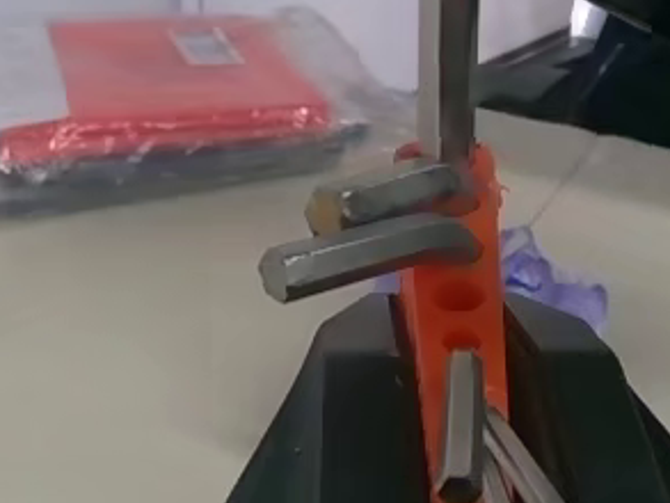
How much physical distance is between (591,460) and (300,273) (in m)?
0.026

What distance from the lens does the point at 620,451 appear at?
0.067 m

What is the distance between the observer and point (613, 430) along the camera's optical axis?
69 millimetres

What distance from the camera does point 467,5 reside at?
7.4cm

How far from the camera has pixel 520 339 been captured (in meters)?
0.082

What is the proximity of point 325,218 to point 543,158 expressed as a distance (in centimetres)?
58.5

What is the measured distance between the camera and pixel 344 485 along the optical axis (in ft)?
0.212

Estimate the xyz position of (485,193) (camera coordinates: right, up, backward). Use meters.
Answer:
(0.013, 0.005, -0.078)

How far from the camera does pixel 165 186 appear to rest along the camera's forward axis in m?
0.542

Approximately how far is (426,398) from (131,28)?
1.916 ft

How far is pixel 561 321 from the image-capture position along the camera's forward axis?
0.276 feet

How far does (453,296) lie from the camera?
77mm

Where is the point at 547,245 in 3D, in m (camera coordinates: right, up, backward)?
(0.124, 0.003, -0.519)

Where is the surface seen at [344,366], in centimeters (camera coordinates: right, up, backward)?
(0.1, -1.0, -7.7)

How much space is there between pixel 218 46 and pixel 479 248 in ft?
1.834

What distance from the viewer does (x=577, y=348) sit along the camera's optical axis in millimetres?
78
